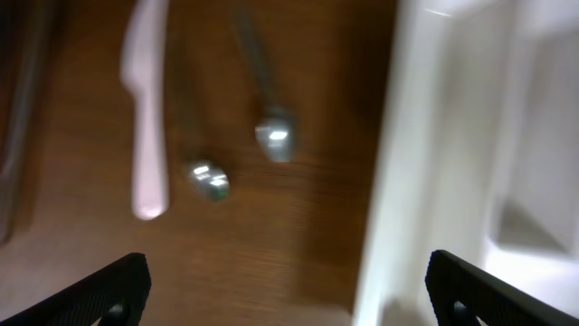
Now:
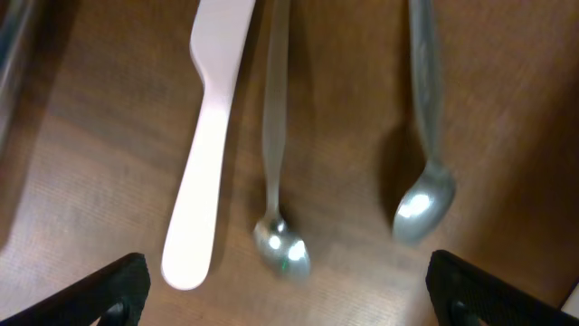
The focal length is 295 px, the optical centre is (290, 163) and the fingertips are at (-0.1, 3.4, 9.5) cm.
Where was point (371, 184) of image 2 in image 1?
[250, 131]
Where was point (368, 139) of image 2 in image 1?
[239, 106]
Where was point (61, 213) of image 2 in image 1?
[65, 194]
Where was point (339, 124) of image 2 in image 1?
[221, 101]
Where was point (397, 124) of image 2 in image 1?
[253, 94]
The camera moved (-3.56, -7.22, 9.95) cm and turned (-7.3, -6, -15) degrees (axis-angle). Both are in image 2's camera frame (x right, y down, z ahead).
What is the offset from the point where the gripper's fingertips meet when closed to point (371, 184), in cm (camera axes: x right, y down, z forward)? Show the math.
Match in image 1: (250, 131)
Lens distortion: small
Corrected for the turn = (250, 131) rotated by (7.3, 6, 15) degrees = (295, 88)
Shift in y = 88 - 184 = -96 px
Pixels from centre = 88 - 163 = -75 px
Depth = (focal length * move down - pixels from centre * move ahead) / shift = (295 * (-7.22) - (-75) * 9.95) / (-96) = (-2129.9 - (-746.25)) / (-96) = -1383.65 / (-96) = 14.4 cm
Right of the camera = (x - centre x) * depth / focal length = (371 - 290) * 14.4 / 295 = 4.0 cm
Down from the camera = (y - centre y) * depth / focal length = (184 - 163) * 14.4 / 295 = 1.0 cm
From the fingertips = (right, down, depth) - fingertips = (4.0, 1.0, 14.4) - (-0.1, 3.4, 9.5) = (4.1, -2.4, 4.9) cm
If I closed now, would that point be between the fingertips? no
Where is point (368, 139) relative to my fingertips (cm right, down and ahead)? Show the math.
Match in image 1: (239, 106)
Lens distortion: small
Corrected for the turn = (239, 106) rotated by (7.3, 6, 15) degrees = (291, 59)
Shift in y = 59 - 139 = -80 px
Pixels from centre = 59 - 163 = -104 px
Depth = (focal length * move down - pixels from centre * move ahead) / shift = (295 * (-7.22) - (-104) * 9.95) / (-80) = (-2129.9 - (-1034.8)) / (-80) = -1095.1 / (-80) = 13.7 cm
Right of the camera = (x - centre x) * depth / focal length = (368 - 290) * 13.7 / 295 = 3.6 cm
Down from the camera = (y - centre y) * depth / focal length = (139 - 163) * 13.7 / 295 = -1.1 cm
From the fingertips = (right, down, depth) - fingertips = (3.6, -1.1, 13.7) - (-0.1, 3.4, 9.5) = (3.7, -4.5, 4.2) cm
If I closed now, would that point be between the fingertips? no
